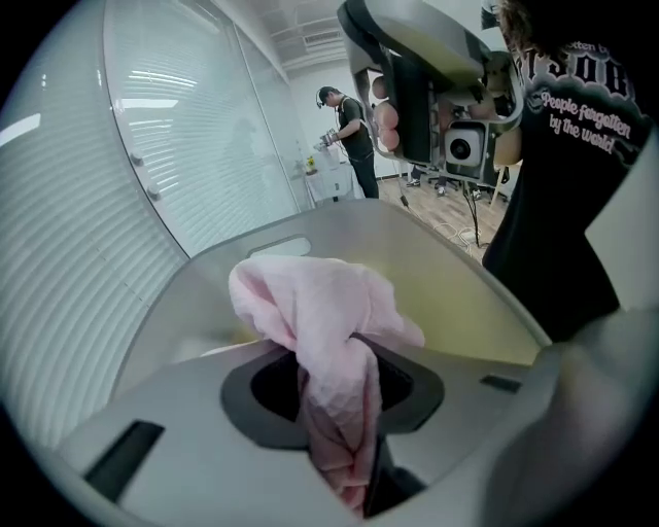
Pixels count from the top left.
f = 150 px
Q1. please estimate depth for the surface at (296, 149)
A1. approximately 162.5 cm

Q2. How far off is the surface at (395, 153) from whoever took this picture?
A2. approximately 11.5 cm

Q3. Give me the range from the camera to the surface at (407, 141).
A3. approximately 10.3 cm

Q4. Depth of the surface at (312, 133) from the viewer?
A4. approximately 241.5 cm

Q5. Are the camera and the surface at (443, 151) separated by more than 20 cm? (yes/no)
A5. no

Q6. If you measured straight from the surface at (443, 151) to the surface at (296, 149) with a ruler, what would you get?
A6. approximately 203.4 cm

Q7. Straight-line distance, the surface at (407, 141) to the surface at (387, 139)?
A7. approximately 2.8 cm

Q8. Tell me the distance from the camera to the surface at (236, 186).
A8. approximately 55.0 cm

